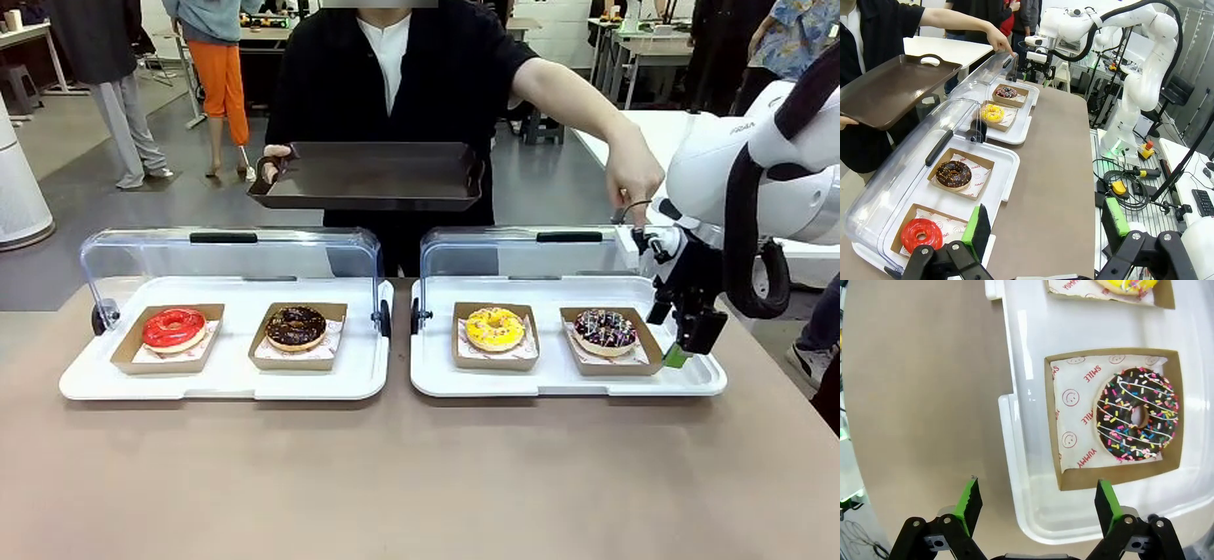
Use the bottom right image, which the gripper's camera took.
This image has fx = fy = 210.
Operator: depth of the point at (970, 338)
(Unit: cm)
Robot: 21.6 cm.
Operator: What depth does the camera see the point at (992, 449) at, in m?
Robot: 0.240 m.
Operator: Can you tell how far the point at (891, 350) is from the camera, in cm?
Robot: 22.1 cm.
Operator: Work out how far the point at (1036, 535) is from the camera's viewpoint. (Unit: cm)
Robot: 23.3 cm.
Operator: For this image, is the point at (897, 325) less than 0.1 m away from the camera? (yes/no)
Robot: No.
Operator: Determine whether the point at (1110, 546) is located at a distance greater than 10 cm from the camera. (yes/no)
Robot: No.
